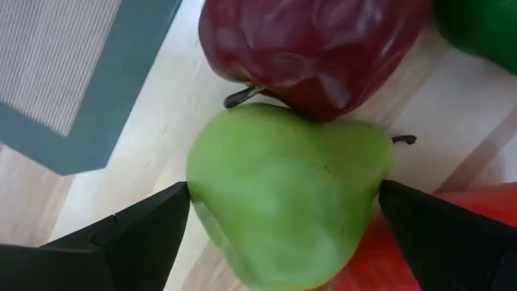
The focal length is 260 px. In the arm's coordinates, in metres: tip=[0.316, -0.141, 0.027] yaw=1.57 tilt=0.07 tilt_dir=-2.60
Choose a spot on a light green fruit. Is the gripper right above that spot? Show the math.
Light green fruit: pixel (291, 194)
Spot straight below the gripper: (284, 193)
Error right in the image: about 0.001 m
Error up in the image: about 0.012 m
Image right, in the arm's axes = (cos(yaw), sin(yaw)) = (cos(1.57), sin(1.57)) = (0.001, 1.000)
Image up, in the arm's axes = (-sin(yaw), cos(yaw)) = (-1.000, 0.001)
Move = error right * image right + error up * image up = 0.001 * (0.001, 1.000) + 0.012 * (-1.000, 0.001) = (-0.012, 0.001) m
Target = tip + move = (0.316, -0.141) + (-0.012, 0.001) = (0.304, -0.140) m
Length of the move = sqrt((-0.012)^2 + 0.001^2) = 0.012 m
Lined up (within 0.02 m)? 0.012 < 0.02, so yes
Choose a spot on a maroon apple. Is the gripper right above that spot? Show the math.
Maroon apple: pixel (316, 48)
Spot straight below the gripper: (284, 193)
Error right in the image: about 0.006 m
Error up in the image: about 0.055 m
Image right, in the arm's axes = (cos(yaw), sin(yaw)) = (cos(1.57), sin(1.57)) = (0.001, 1.000)
Image up, in the arm's axes = (-sin(yaw), cos(yaw)) = (-1.000, 0.001)
Move = error right * image right + error up * image up = 0.006 * (0.001, 1.000) + 0.055 * (-1.000, 0.001) = (-0.055, 0.006) m
Target = tip + move = (0.316, -0.141) + (-0.055, 0.006) = (0.261, -0.135) m
Length of the move = sqrt((-0.055)^2 + 0.006^2) = 0.055 m
Lined up (within 0.02 m)? 0.055 >= 0.02, so no
